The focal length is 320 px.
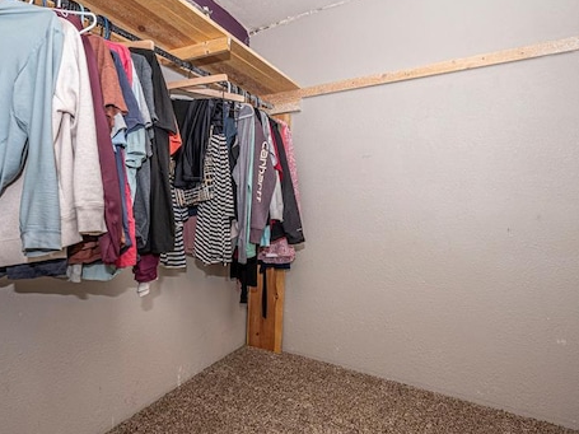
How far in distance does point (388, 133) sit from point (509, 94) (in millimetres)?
611

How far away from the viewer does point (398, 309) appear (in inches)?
75.8

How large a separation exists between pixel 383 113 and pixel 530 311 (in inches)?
50.9

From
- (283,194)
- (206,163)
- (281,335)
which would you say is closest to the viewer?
(206,163)

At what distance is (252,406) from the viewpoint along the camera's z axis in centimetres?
167

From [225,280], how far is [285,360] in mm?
673

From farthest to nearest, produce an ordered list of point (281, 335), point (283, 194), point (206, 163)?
point (281, 335) > point (283, 194) > point (206, 163)

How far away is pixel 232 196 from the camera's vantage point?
1536mm

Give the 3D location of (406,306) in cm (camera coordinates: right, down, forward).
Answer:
(69, 52, 190)

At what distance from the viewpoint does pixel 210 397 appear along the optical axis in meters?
1.74

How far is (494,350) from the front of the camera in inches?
67.1

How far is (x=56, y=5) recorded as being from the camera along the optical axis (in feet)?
3.52

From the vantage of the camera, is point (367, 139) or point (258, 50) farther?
point (258, 50)

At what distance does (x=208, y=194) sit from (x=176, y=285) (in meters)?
0.64

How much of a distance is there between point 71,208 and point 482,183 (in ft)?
5.99

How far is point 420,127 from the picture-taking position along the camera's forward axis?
1.83m

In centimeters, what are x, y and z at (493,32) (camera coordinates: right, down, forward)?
(107, -97, 166)

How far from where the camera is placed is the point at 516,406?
1.67m

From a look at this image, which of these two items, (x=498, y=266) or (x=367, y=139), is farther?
(x=367, y=139)

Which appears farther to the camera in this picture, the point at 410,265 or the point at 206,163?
the point at 410,265

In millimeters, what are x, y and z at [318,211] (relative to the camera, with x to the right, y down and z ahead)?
(196, -39, 2147)

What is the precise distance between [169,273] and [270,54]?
1676 millimetres

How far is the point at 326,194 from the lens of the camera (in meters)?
2.12
